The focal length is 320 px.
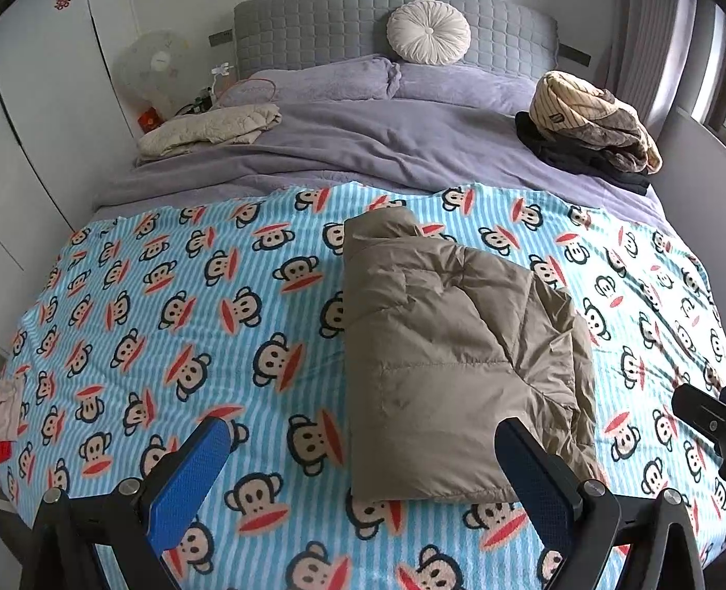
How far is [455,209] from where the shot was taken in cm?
59.9

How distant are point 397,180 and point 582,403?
55.3cm

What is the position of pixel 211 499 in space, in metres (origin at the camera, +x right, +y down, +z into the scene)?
(-0.187, 0.244, 0.298)

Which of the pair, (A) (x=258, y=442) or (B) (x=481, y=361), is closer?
(B) (x=481, y=361)

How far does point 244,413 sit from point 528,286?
386 mm

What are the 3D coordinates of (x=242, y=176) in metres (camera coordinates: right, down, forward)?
(-0.295, -0.299, 0.716)

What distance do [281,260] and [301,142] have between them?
0.411m

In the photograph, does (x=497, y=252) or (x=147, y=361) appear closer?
(x=147, y=361)

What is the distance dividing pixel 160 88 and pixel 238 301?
1.847 m

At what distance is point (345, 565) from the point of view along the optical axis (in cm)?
25.3

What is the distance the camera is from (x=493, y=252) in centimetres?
52.4

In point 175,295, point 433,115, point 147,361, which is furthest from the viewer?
point 433,115

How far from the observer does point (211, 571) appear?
0.232 metres

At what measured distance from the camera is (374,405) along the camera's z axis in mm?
294

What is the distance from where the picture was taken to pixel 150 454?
1.062ft

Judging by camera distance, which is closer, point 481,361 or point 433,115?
point 481,361

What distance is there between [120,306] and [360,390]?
0.507 meters

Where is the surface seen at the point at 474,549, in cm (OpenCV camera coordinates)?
(12.8, 28.1, 25.6)

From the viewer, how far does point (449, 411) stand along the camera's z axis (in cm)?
26.7

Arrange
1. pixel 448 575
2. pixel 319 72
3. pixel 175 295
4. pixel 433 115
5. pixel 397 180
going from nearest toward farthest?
pixel 448 575
pixel 175 295
pixel 397 180
pixel 433 115
pixel 319 72

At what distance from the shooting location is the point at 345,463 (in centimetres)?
33.9

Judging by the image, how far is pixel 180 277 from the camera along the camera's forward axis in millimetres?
524

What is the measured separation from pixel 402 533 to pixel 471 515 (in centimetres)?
8.5
